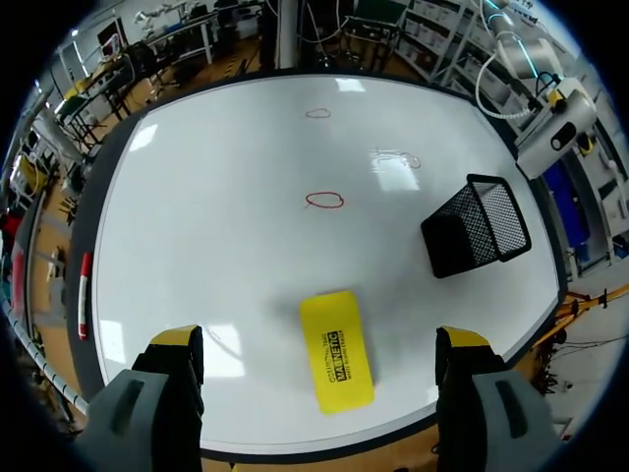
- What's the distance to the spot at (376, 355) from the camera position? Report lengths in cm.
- about 17.6 cm
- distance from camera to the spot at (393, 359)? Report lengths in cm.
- about 17.5 cm
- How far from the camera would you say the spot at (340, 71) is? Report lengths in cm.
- about 34.5 cm
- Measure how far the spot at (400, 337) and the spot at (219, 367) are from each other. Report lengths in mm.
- about 184 mm
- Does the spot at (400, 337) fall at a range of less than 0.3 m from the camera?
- yep
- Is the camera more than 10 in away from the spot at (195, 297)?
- nope
